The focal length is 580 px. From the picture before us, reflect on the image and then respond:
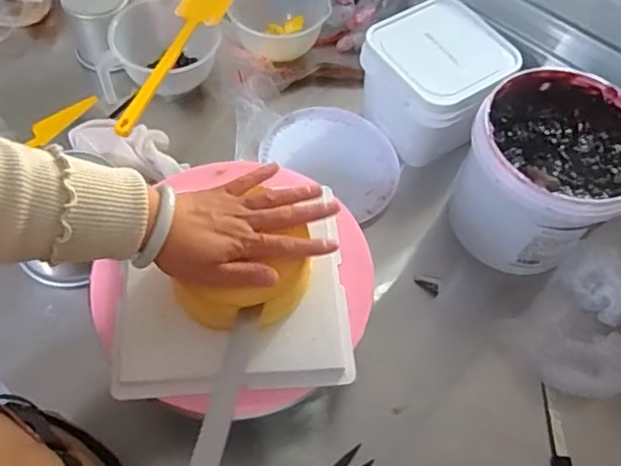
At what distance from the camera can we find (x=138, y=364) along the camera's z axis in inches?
21.43

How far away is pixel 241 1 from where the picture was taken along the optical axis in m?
0.920

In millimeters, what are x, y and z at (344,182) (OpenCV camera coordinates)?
(48, -71, 820)

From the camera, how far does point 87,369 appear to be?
0.695 m

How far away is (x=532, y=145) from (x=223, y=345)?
428 millimetres

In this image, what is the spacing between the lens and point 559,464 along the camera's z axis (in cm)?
64.7

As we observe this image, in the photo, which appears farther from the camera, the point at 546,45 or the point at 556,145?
the point at 546,45

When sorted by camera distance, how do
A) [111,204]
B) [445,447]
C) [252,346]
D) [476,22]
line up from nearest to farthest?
[111,204] < [252,346] < [445,447] < [476,22]

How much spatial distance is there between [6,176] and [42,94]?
0.703 metres

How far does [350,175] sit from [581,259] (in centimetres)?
32.6

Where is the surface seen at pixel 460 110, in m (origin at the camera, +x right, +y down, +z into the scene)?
(0.190, -0.156, 0.745)

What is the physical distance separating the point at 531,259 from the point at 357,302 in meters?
0.264

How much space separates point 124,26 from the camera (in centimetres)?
86.5

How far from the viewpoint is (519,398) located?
0.707 m

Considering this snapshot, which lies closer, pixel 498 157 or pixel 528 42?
pixel 498 157

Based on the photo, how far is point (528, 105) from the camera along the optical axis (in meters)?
0.714

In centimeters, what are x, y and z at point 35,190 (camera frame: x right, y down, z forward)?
(-20.0, -3.1, 41.5)

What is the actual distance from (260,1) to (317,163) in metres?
0.293

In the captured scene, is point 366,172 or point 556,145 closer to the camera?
point 556,145

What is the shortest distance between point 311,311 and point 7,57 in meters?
0.710

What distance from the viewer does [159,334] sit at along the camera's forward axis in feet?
1.845

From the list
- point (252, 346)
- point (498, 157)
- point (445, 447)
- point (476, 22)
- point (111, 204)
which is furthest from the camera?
point (476, 22)

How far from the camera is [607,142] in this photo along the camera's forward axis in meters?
0.683
